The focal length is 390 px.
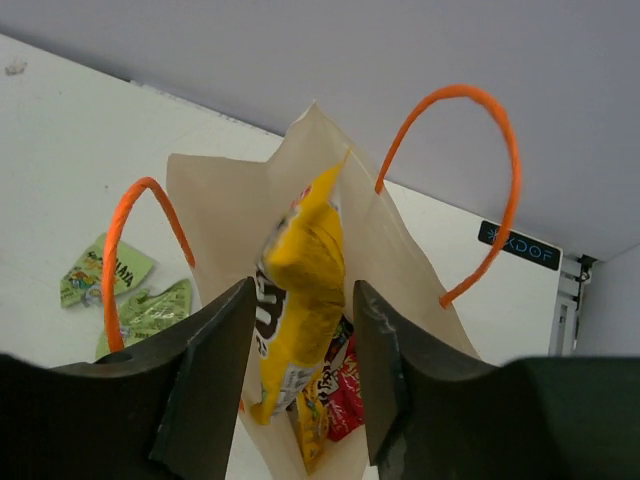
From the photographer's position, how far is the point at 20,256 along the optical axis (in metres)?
0.468

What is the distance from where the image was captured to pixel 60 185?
51.2cm

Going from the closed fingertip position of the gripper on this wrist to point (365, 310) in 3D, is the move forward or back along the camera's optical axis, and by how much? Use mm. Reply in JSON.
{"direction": "back", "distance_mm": 31}

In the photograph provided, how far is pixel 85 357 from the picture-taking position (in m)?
0.425

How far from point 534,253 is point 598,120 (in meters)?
0.203

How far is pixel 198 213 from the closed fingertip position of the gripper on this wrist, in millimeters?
111

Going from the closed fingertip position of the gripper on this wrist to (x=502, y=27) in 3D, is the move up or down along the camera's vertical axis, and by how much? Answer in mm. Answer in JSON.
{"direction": "up", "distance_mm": 202}

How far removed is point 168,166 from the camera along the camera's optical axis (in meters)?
0.217

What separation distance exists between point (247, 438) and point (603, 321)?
441 millimetres

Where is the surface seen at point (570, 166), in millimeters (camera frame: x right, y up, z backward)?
(270, 86, -418)

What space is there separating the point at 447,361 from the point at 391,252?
0.549 ft

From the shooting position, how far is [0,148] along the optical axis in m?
0.528

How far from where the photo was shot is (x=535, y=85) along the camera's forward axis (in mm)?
360

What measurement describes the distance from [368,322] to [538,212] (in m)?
0.469

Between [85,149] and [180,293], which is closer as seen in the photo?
[180,293]

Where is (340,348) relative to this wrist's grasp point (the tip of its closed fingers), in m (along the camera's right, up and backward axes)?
(0.028, -0.093, -0.269)

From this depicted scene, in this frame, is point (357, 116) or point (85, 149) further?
point (85, 149)

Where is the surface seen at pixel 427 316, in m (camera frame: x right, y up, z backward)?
(0.062, -0.041, -0.227)

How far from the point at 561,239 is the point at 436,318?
1.317 feet

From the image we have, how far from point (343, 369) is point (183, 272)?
223 mm

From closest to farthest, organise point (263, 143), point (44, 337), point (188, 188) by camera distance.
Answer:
1. point (188, 188)
2. point (44, 337)
3. point (263, 143)

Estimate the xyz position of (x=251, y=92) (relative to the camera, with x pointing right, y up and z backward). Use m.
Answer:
(-0.092, 0.205, -0.523)

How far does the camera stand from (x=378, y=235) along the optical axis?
247mm

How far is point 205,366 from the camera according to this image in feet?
0.292

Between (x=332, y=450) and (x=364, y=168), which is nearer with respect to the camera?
(x=364, y=168)

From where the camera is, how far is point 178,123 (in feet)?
1.864

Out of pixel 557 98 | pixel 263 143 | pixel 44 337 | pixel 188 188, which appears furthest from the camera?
pixel 263 143
